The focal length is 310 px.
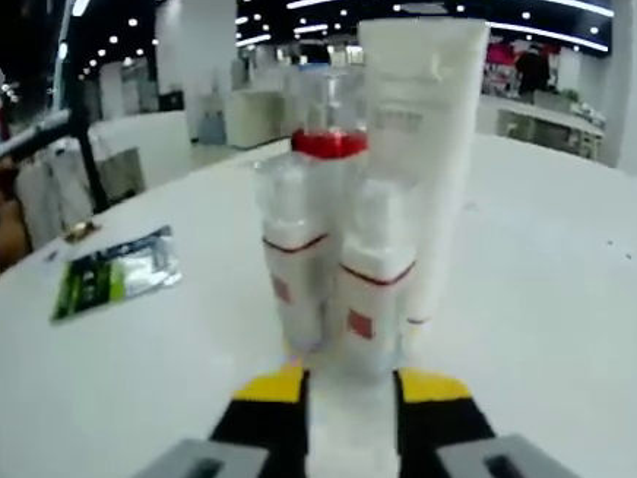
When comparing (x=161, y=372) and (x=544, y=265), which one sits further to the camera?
(x=544, y=265)

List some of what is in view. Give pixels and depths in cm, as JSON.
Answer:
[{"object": "tall white tube", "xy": [421, 127], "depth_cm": 11.6}, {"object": "red-capped bottle", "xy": [325, 180], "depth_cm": 15.1}]

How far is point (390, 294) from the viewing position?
0.13 meters

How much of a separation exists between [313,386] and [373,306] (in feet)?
0.24

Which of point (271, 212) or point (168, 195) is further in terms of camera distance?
point (168, 195)

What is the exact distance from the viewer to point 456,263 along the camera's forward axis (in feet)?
0.85

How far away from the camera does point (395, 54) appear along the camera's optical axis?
108 mm

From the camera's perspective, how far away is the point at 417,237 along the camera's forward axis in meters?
0.14

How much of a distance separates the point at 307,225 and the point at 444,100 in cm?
8.7

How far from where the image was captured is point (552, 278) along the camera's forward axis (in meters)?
0.22

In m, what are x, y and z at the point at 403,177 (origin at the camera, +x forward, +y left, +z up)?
(0.130, -0.037, 0.027)

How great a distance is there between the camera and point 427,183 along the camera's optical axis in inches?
4.96

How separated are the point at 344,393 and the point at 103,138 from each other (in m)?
1.94

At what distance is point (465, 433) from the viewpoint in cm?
6.3

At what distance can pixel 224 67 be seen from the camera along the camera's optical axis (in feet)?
12.18

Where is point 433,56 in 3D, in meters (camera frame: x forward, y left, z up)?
(0.098, -0.043, 0.072)

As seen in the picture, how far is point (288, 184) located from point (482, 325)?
0.546ft
